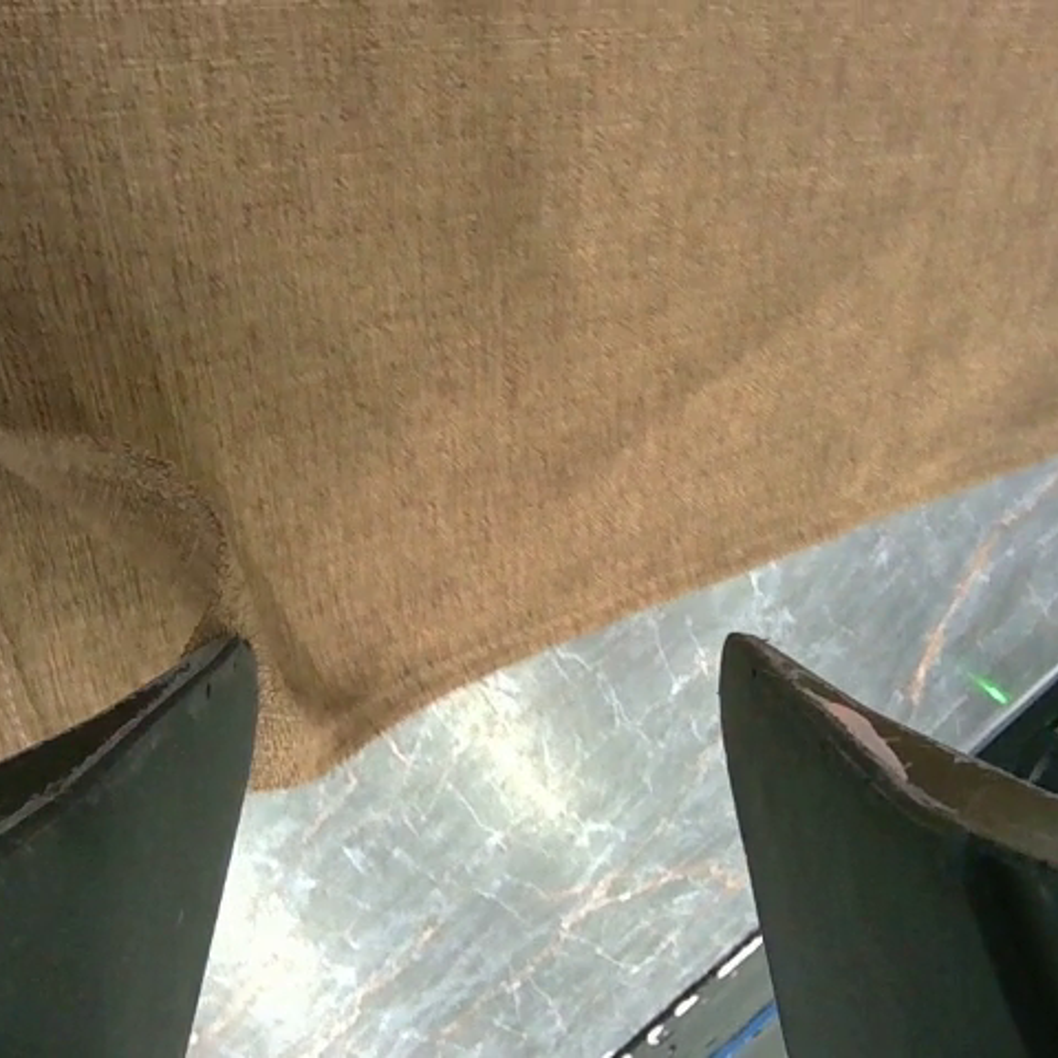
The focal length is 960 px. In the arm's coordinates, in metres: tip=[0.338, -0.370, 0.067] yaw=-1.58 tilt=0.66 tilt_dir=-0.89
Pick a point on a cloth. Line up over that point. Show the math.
Cloth: pixel (393, 320)
Spot straight below the gripper: (339, 514)
Gap right in the picture ≈ 0.014 m
Gap up in the picture ≈ 0.037 m
Picture right, in the arm's axes = (cos(yaw), sin(yaw)) = (cos(-1.58), sin(-1.58)) = (-0.009, -1.000)
Picture up, in the arm's axes = (-sin(yaw), cos(yaw)) = (1.000, -0.009)
Move = gap right · picture right + gap up · picture up = 0.014 · (-0.009, -1.000) + 0.037 · (1.000, -0.009) = (0.037, -0.014) m
New position = tip + move = (0.338, -0.370) + (0.037, -0.014) = (0.375, -0.384) m
Distance to move = √(0.037² + (-0.014)²) = 0.040 m
Already lined up (within 0.02 m)? 0.040 ≥ 0.02, so no
